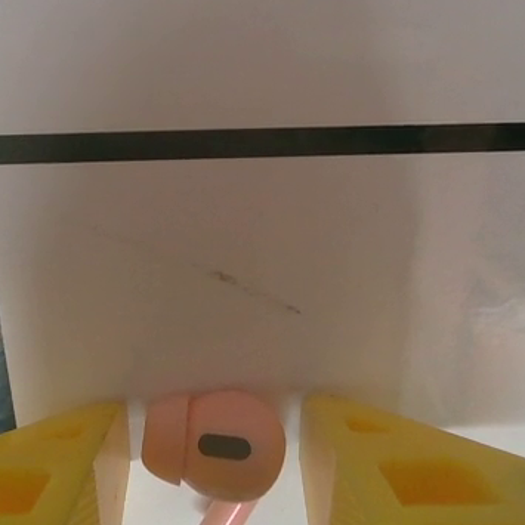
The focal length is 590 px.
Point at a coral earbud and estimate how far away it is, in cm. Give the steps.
Position in the image: (216, 442)
Endpoints: (184, 481), (280, 421)
Size in the image = √((280 - 184)² + (481 - 421)²) = 113 px
Actual size ≈ 1.7 cm
Depth = focal length · actual size / size in the image = 590 · 1.7 / 113 = 8.9 cm
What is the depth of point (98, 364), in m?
0.09
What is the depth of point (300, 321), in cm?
8.8
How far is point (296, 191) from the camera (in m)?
0.08
